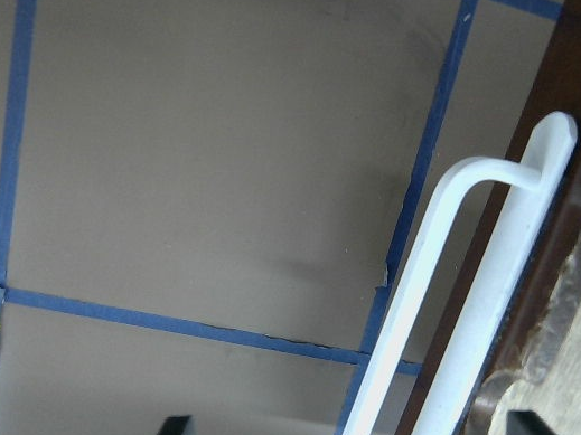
Estimate the distance between the camera and the spot at pixel 362,261.
=> 0.335 m
How far back from the lens is the spot at pixel 397,402?
=> 0.364 m
In this image, which is closer: the spot at pixel 565,82 or the spot at pixel 178,412?
=> The spot at pixel 565,82
How far into the scene is the spot at pixel 462,64, counting from the camera?
=> 0.310 m
how far is it the spot at pixel 397,402 to the spot at pixel 321,247
=> 0.130 m
Are the camera and the spot at pixel 321,247 separated by more than 0.6 m?
=> No
how far away is the spot at pixel 307,26 from the camera in this shot
=> 0.298 m
